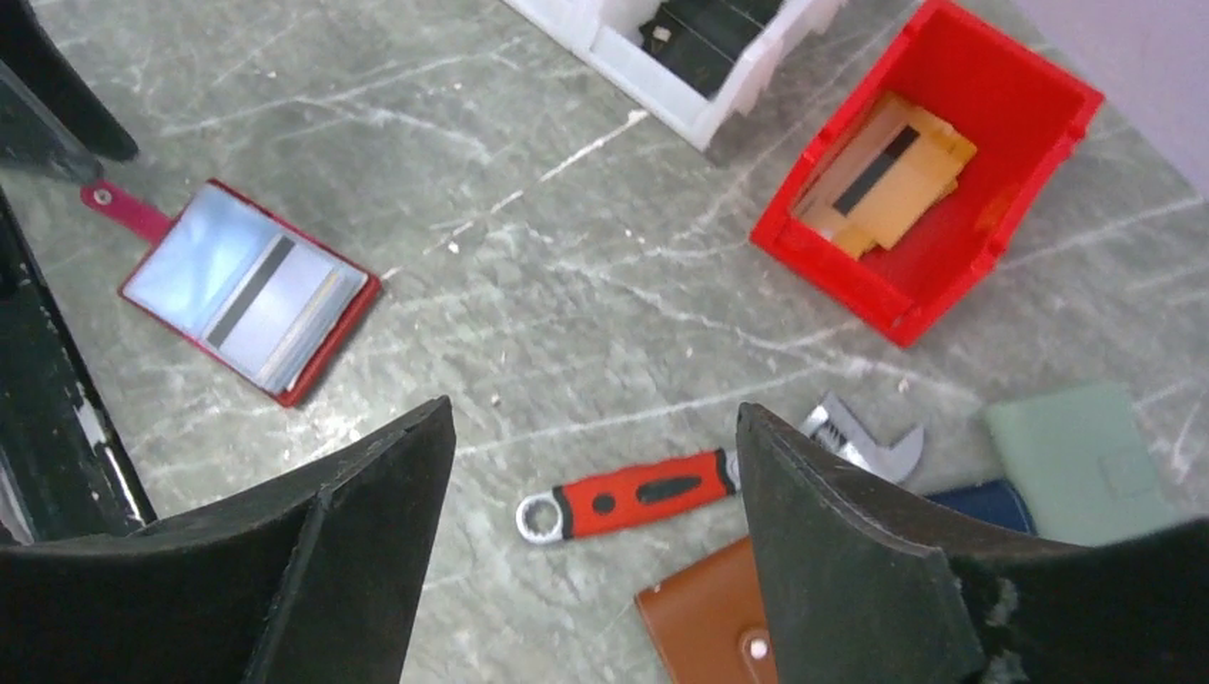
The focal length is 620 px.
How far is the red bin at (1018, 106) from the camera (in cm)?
36.4
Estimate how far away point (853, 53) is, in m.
0.46
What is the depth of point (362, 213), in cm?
43.9
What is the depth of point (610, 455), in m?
0.40
